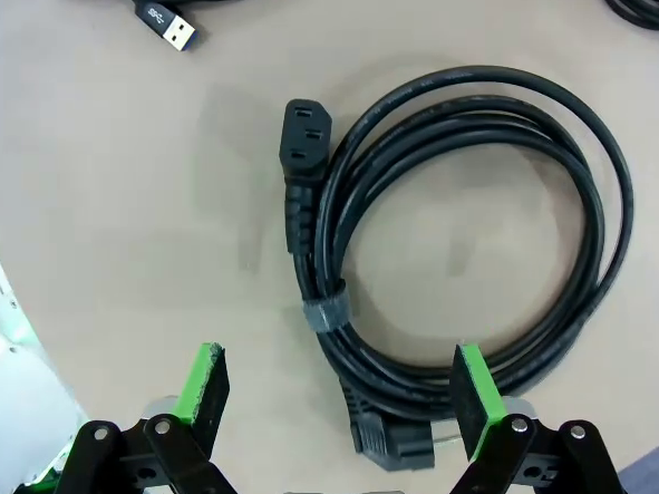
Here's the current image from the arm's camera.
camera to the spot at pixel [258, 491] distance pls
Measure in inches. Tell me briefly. The spot at pixel [258, 491] sits 8.7 in from the camera.
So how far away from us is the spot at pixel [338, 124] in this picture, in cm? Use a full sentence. From the viewpoint of this photo, the spot at pixel [338, 124] is 16.1 cm away.
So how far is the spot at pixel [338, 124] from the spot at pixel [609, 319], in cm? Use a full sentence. The direct distance between the spot at pixel [338, 124] and the spot at pixel [609, 319] works out to 17.8 cm.
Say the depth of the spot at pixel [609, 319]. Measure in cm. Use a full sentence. The camera sees the spot at pixel [609, 319] at a depth of 18.3 cm.
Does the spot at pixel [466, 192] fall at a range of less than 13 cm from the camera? No.
